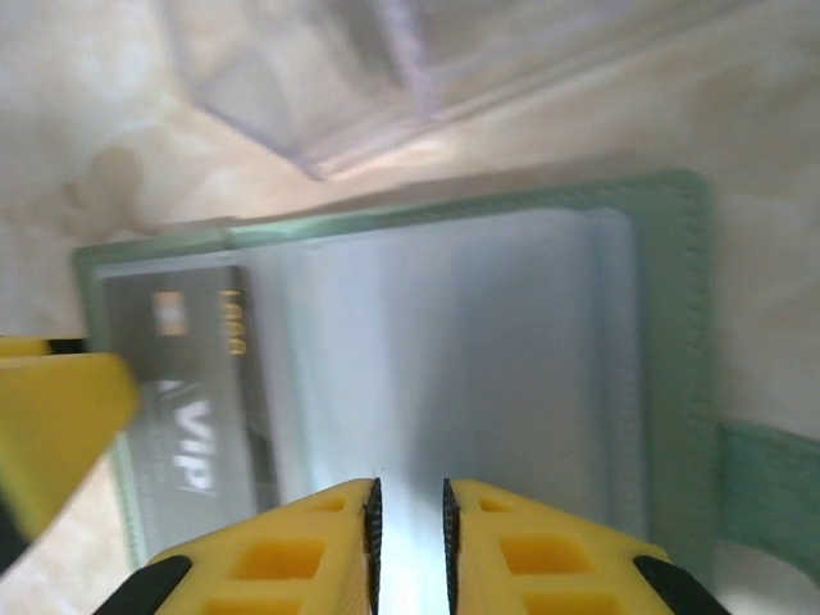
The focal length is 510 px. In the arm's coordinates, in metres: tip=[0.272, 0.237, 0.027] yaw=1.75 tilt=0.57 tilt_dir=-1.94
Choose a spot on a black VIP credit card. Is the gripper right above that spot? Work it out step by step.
Black VIP credit card: at (195, 447)
Spot straight below the gripper: (443, 473)
Offset right in the picture ≈ -0.068 m
Offset up in the picture ≈ -0.006 m (as if seen from straight overhead; perspective puts the point's pixel above the landing spot)
Picture right, in the arm's axes = (cos(yaw), sin(yaw)) = (cos(1.75), sin(1.75)) = (-0.178, 0.984)
Picture up, in the arm's axes = (-sin(yaw), cos(yaw)) = (-0.984, -0.178)
Move = offset right × picture right + offset up × picture up = -0.068 × (-0.178, 0.984) + (-0.006) × (-0.984, -0.178) = (0.018, -0.066) m
Target = tip + move = (0.272, 0.237) + (0.018, -0.066) = (0.290, 0.171) m
Distance to move = √(0.018² + (-0.066)²) = 0.068 m
Lined up (within 0.02 m)? 0.068 ≥ 0.02, so no
